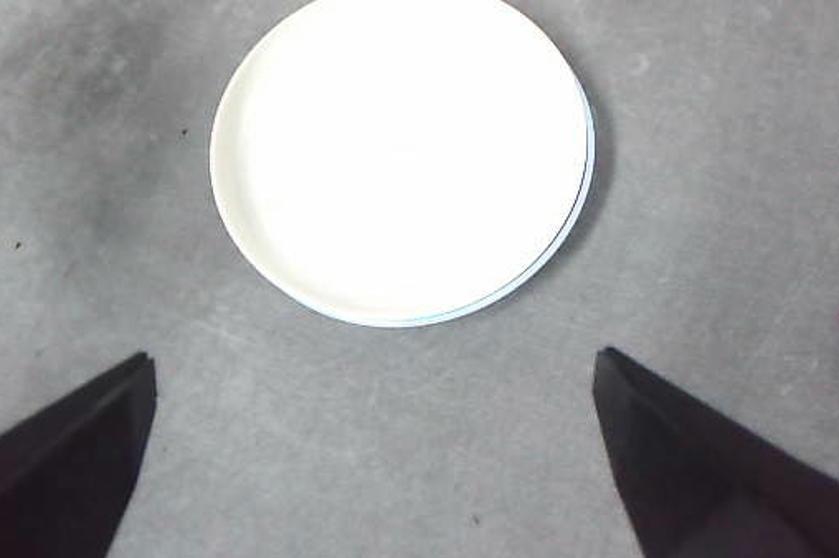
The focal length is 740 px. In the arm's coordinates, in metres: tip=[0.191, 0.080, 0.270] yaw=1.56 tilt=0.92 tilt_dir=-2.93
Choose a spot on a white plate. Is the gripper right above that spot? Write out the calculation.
White plate: pixel (403, 131)
Going straight down, the gripper lands at: (521, 532)
Offset right in the picture ≈ -0.047 m
Offset up in the picture ≈ 0.212 m
Picture right, in the arm's axes = (cos(yaw), sin(yaw)) = (cos(1.56), sin(1.56)) = (0.011, 1.000)
Picture up, in the arm's axes = (-sin(yaw), cos(yaw)) = (-1.000, 0.011)
Move = offset right × picture right + offset up × picture up = -0.047 × (0.011, 1.000) + 0.212 × (-1.000, 0.011) = (-0.213, -0.045) m
Goal = tip + move = (0.191, 0.080) + (-0.213, -0.045) = (-0.022, 0.035) m
Distance to move = √((-0.213)² + (-0.045)²) = 0.218 m
Lined up (within 0.02 m)? 0.218 ≥ 0.02, so no
